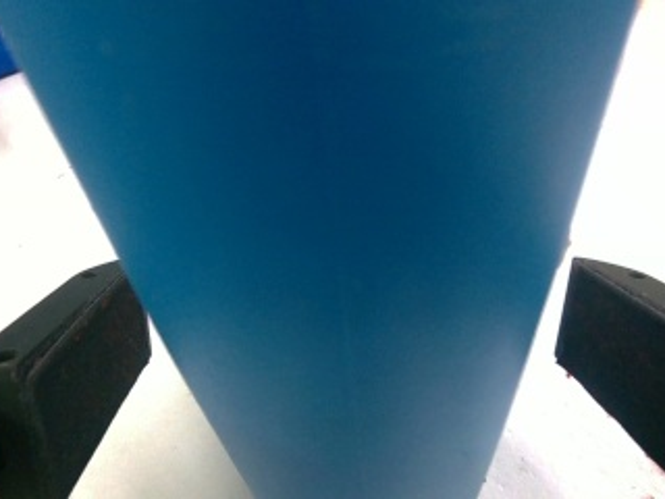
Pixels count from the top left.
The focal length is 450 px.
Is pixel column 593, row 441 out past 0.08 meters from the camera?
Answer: Yes.
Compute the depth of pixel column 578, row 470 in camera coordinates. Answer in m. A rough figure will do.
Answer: 0.12 meters from the camera.
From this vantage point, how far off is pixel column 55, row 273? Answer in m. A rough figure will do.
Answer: The camera is 0.18 meters from pixel column 55, row 273.
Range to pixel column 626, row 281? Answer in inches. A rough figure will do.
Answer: Depth: 3 inches.
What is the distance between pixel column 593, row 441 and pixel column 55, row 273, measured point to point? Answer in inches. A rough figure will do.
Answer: My estimate is 8 inches.
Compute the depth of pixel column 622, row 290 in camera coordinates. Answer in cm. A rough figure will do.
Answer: That's 8 centimeters.
